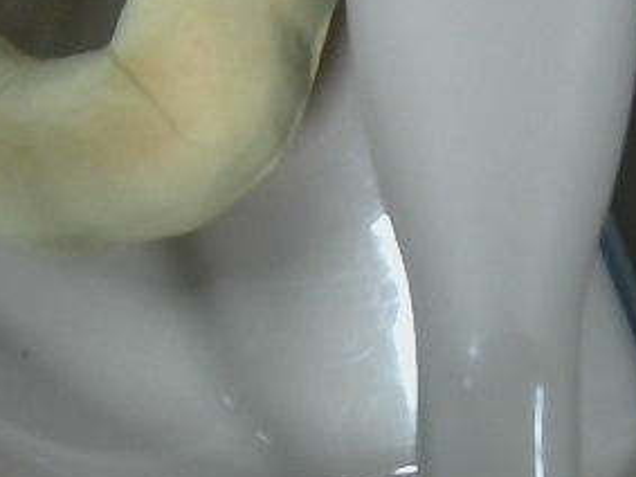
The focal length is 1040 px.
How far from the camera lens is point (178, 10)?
177 mm

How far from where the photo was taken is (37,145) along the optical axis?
189 millimetres

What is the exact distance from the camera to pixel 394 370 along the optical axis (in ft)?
0.64

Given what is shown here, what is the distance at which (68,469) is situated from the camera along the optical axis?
0.23 metres

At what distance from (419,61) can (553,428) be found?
0.157ft

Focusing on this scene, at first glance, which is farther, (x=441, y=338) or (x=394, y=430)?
(x=394, y=430)

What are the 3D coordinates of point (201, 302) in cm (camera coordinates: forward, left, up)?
(20.7, 2.3, -1.3)

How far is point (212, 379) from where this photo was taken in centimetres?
20.9

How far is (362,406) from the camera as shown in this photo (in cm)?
20.0

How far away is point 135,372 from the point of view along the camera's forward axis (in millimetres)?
215

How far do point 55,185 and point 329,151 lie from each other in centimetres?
4.9

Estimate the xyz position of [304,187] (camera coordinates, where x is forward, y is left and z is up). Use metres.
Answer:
(0.196, 0.002, 0.009)

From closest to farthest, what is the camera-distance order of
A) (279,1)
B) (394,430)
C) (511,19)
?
1. (511,19)
2. (279,1)
3. (394,430)

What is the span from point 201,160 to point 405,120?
62 millimetres

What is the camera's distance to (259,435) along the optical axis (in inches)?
8.20

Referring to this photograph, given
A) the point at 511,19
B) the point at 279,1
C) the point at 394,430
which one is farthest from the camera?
the point at 394,430

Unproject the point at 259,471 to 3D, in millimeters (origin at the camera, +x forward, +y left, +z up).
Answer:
(210, 12, -47)

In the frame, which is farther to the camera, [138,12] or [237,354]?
[237,354]

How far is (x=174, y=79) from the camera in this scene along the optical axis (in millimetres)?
179

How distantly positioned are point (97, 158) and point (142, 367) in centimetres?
4.9

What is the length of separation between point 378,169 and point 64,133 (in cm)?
7.3

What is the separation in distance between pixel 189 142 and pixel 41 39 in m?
0.04
